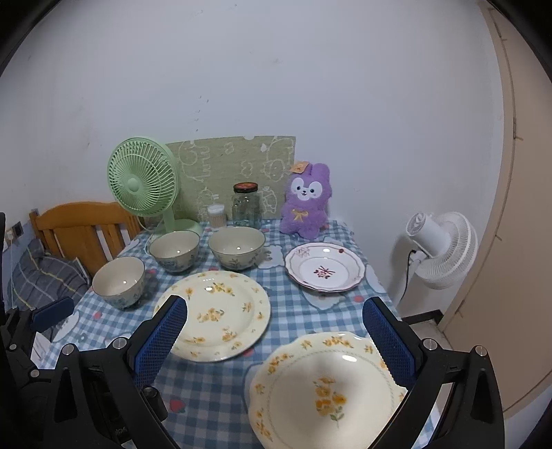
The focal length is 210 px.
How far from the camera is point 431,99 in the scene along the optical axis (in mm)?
488

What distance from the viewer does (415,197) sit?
0.679 meters

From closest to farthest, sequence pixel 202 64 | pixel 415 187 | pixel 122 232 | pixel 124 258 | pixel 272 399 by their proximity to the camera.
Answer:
pixel 272 399 < pixel 124 258 < pixel 202 64 < pixel 415 187 < pixel 122 232

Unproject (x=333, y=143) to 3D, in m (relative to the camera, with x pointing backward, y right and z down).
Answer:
(-0.600, 0.185, -0.291)

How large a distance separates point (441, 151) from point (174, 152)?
97.7cm

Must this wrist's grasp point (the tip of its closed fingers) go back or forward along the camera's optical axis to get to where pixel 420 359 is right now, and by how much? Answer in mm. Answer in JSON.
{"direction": "back", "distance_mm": 73}

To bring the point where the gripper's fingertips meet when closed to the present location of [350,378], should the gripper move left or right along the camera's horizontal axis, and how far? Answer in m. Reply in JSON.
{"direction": "right", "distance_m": 0.107}

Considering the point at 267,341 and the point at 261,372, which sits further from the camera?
the point at 267,341

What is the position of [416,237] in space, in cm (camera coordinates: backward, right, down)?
(-56.7, 45.3, -0.1)

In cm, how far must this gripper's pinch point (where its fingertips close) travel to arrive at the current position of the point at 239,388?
21.2

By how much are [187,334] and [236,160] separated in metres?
0.510

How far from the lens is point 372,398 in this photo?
203 millimetres

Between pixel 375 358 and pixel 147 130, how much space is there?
0.836 metres

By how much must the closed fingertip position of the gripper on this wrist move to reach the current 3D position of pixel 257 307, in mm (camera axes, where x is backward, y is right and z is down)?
(-213, -30, 80)

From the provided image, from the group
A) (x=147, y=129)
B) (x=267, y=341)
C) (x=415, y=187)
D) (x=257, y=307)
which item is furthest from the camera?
(x=415, y=187)

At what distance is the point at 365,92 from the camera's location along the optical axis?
51.1 centimetres

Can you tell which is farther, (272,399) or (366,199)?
(366,199)

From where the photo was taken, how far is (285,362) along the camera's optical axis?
259mm

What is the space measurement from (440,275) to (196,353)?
27.55 inches

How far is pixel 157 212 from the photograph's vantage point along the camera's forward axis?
498mm

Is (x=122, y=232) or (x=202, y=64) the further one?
(x=122, y=232)

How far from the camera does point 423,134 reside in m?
0.560

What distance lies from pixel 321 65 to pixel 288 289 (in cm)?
63.5

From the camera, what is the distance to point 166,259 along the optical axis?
0.400m

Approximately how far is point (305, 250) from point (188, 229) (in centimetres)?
36.2

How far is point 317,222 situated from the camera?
591 millimetres

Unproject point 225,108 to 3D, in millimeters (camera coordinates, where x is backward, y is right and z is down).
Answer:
(-541, -146, -386)
